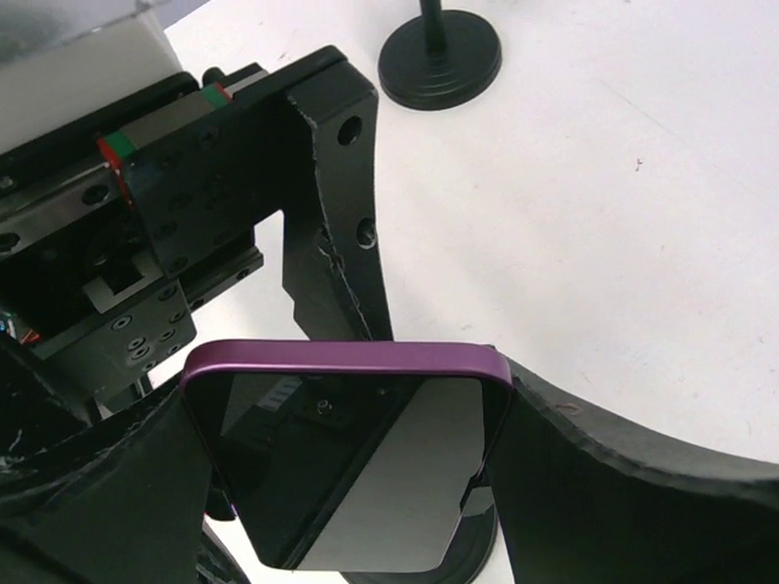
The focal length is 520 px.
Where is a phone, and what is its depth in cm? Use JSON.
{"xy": [349, 426], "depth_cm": 11.3}
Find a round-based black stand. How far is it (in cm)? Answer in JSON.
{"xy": [443, 51], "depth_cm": 47.1}
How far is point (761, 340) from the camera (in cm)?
31.6
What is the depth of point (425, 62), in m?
0.471
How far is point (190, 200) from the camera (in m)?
0.126
